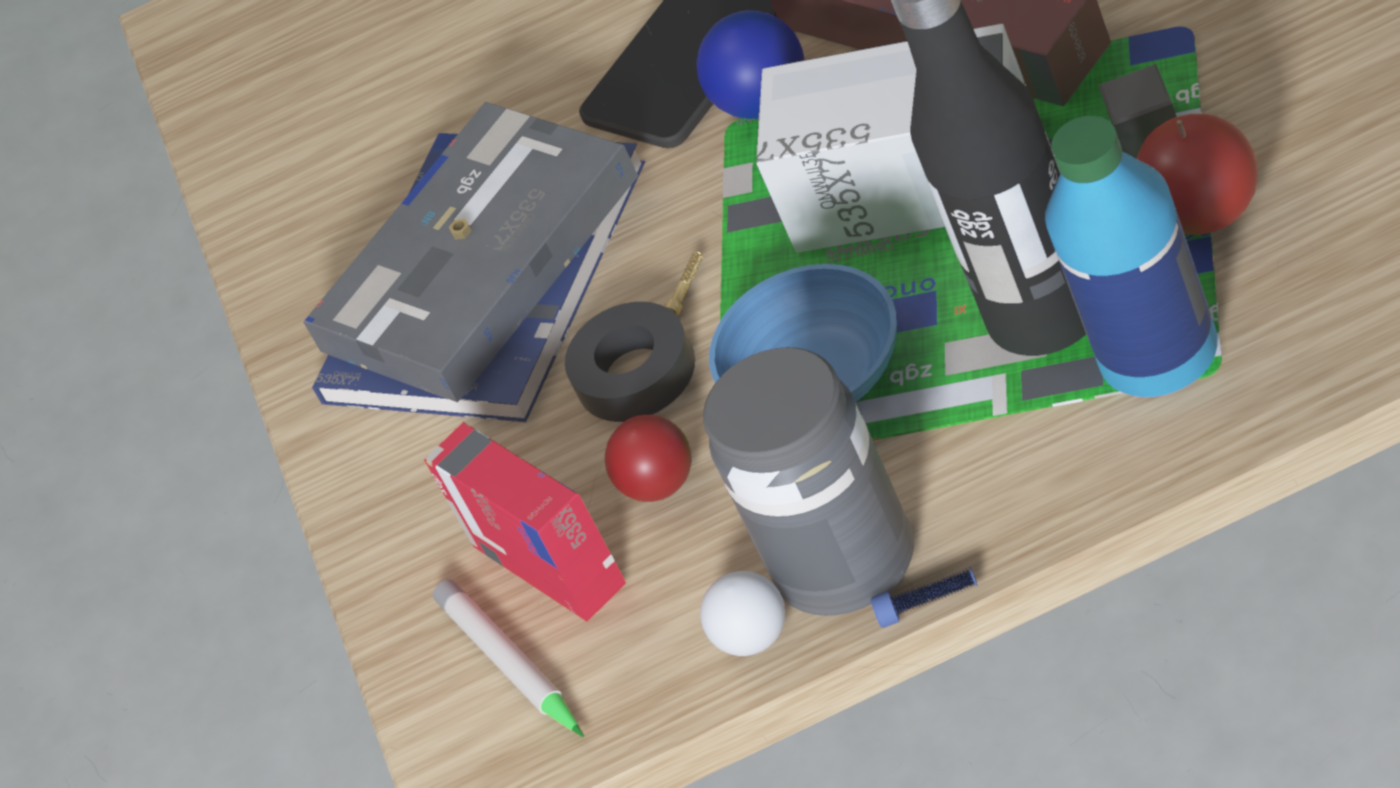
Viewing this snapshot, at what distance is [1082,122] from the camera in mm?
1866

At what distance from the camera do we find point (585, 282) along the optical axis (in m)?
2.118

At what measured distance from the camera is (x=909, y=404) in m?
1.993

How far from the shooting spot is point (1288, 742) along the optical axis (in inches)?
112.55

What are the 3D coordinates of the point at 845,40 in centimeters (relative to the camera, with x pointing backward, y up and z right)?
(-216.6, 18.8, 7.7)

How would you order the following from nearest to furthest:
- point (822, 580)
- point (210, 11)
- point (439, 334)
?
point (822, 580), point (439, 334), point (210, 11)

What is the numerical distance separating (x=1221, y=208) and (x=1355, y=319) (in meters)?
0.086

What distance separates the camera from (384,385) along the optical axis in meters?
2.096

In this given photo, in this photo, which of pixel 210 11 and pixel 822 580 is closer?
pixel 822 580

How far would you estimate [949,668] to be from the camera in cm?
299.4

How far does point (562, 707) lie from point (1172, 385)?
327 mm

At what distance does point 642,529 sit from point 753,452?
0.570 feet

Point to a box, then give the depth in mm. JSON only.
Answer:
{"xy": [481, 280], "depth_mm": 2086}

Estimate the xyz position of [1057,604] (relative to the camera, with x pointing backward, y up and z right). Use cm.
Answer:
(-192.0, -9.9, 16.8)

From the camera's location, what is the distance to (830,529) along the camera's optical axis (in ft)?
6.141

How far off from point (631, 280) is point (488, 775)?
1.009 ft

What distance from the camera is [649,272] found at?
6.924 ft

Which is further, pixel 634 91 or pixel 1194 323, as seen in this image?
pixel 634 91
